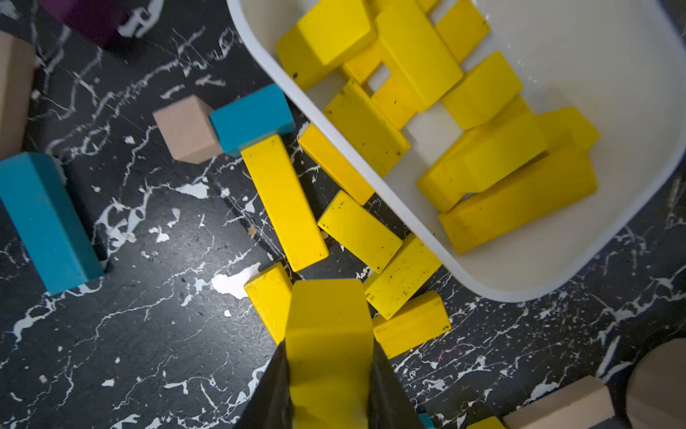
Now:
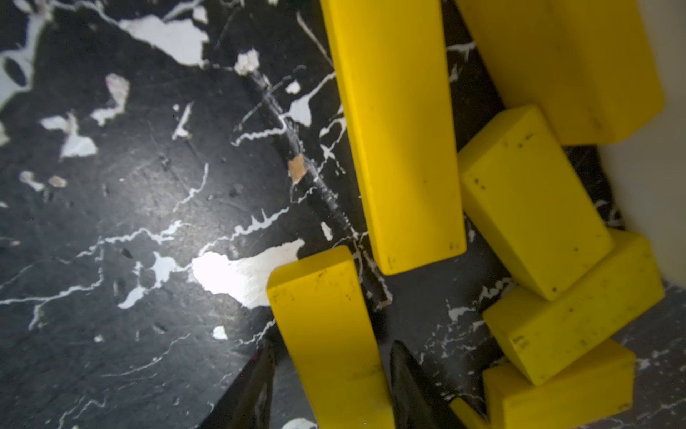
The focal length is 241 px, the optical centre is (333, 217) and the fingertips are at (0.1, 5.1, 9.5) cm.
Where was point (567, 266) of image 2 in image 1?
[381, 255]
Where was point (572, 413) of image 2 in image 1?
[415, 334]
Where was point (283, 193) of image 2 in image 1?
[247, 242]
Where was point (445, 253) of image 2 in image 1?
[318, 258]
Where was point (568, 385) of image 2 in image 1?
[406, 317]
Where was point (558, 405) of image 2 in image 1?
[404, 330]
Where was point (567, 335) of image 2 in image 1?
[393, 290]
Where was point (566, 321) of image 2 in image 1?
[390, 283]
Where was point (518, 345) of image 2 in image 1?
[368, 298]
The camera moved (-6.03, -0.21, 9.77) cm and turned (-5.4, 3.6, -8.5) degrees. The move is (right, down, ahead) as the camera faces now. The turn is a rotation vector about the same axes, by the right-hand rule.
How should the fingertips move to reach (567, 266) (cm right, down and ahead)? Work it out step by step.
In image 1: (381, 255)
Lens distortion: small
Without the rotation = (381, 255) rotated by (5.4, -3.6, 8.5) degrees = (361, 237)
Disparity in x = 361 - 567 = -206 px
Pixels from centre = 361 - 333 = 28 px
Depth = (focal length * move right - pixels from centre * move ahead) / disparity = (241 * (-6.03) - 28 * 9.77) / (-206) = (-1453.23 - 273.56) / (-206) = -1726.79 / (-206) = 8.4 cm
Right of the camera = (x - centre x) * depth / focal length = (567 - 333) * 8.4 / 241 = 8.2 cm
Down from the camera = (y - centre y) * depth / focal length = (266 - 217) * 8.4 / 241 = 1.7 cm
From the fingertips = (right, down, depth) - fingertips = (8.2, 1.7, 8.4) - (0.1, 5.1, 9.5) = (8.1, -3.4, -1.1) cm
Between the fingers? no
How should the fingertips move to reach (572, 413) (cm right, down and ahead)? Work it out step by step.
In image 1: (415, 334)
Lens distortion: small
Without the rotation = (415, 334) rotated by (5.4, -3.6, 8.5) degrees = (380, 314)
Disparity in x = 380 - 572 = -192 px
Pixels from centre = 380 - 333 = 47 px
Depth = (focal length * move right - pixels from centre * move ahead) / disparity = (241 * (-6.03) - 47 * 9.77) / (-192) = (-1453.23 - 459.19) / (-192) = -1912.42 / (-192) = 10.0 cm
Right of the camera ≈ 10.1 cm
Down from the camera ≈ 7.6 cm
From the fingertips = (right, down, depth) - fingertips = (10.1, 7.6, 10.0) - (0.1, 5.1, 9.5) = (10.0, 2.5, 0.5) cm
Between the fingers? no
